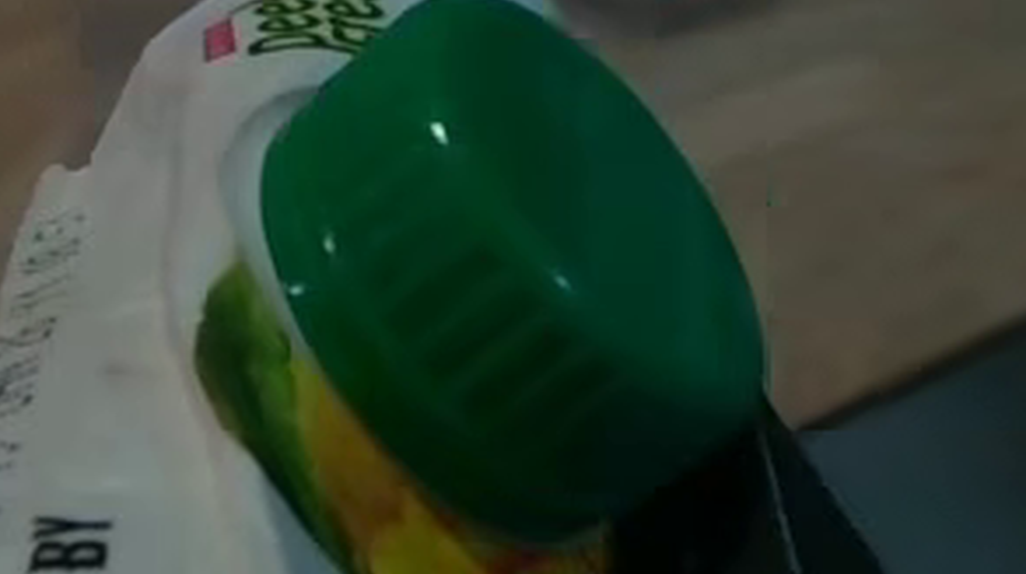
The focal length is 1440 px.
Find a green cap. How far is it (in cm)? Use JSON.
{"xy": [513, 274], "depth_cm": 6.2}
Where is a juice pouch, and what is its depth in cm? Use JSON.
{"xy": [257, 561], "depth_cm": 6.0}
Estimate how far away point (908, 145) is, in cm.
36.3
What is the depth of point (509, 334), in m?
0.06
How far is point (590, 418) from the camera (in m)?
0.06
